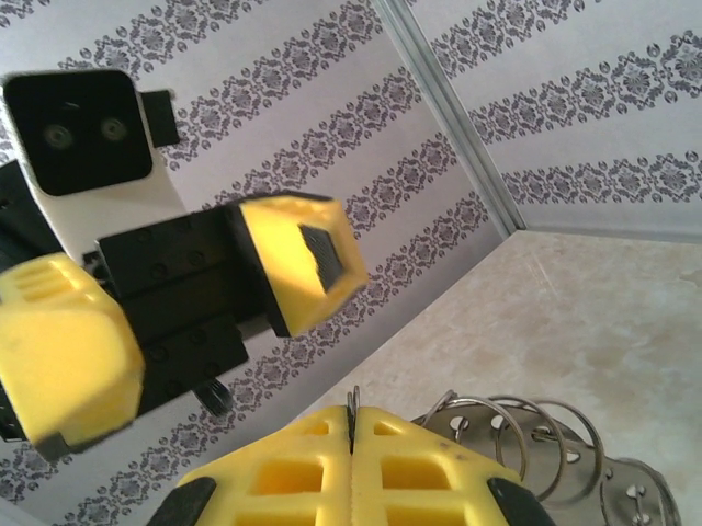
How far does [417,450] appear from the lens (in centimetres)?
7.1

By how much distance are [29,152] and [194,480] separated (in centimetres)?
14.3

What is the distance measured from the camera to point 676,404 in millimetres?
376

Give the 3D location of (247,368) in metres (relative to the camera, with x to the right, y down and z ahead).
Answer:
(-0.181, 0.176, 0.749)

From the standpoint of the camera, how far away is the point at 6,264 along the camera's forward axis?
0.681 feet

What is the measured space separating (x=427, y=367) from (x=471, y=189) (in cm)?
38.7

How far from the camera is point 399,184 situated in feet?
2.615

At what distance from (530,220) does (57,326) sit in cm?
85.1

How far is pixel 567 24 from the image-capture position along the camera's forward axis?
0.520 m

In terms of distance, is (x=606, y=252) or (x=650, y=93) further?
(x=606, y=252)

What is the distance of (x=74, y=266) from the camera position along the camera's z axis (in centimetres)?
12.7

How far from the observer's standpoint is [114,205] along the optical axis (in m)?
0.171

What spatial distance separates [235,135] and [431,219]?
1.266ft

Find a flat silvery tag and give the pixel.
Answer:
(645, 495)

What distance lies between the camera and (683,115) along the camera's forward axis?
1.565ft

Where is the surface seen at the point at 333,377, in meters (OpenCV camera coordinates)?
(-0.032, 0.204, 0.803)

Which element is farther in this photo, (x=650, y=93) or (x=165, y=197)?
(x=650, y=93)
